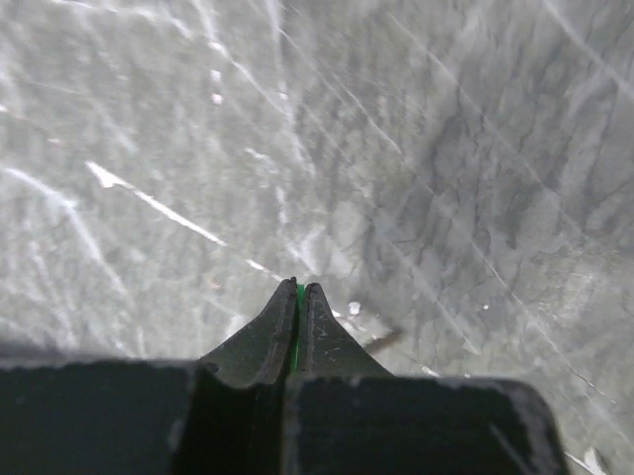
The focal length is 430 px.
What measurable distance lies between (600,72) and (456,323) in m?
0.11

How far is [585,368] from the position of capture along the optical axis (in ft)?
0.58

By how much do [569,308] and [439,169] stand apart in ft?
0.26

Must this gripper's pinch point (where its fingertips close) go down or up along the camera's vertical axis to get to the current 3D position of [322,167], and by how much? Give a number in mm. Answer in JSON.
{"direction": "up", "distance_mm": 50}

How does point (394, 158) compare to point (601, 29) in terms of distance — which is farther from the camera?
point (394, 158)

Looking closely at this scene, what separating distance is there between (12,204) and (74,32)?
0.422 feet

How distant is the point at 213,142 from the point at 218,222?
0.136 feet

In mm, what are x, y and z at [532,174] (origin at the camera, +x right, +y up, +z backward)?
(84, 25, -165)

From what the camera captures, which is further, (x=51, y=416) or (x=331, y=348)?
(x=331, y=348)

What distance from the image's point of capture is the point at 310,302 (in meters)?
0.12

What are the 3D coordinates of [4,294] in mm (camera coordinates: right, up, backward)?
(-233, -43, -318)

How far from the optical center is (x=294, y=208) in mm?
208

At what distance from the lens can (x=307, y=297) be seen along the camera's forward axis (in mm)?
125

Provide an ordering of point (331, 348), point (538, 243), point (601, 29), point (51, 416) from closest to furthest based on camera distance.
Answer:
point (51, 416) → point (331, 348) → point (601, 29) → point (538, 243)

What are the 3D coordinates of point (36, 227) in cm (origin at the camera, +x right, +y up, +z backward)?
(-18.7, 0.7, -28.4)

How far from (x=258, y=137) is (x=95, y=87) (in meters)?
0.10

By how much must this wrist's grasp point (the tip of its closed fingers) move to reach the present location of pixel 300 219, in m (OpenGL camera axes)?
(-0.004, 0.027, -0.059)

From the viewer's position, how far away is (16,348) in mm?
331

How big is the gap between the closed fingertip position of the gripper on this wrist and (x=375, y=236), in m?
0.06

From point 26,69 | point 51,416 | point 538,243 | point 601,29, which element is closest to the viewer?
point 51,416

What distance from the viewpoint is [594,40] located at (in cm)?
14.7

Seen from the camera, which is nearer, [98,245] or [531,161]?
[531,161]

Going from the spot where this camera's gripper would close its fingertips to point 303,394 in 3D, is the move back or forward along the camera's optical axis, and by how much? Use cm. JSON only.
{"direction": "back", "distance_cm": 11.6}

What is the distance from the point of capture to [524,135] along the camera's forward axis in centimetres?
16.3

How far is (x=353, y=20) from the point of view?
17.5 cm

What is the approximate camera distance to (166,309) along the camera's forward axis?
0.26 meters

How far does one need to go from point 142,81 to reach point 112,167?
5.4 cm
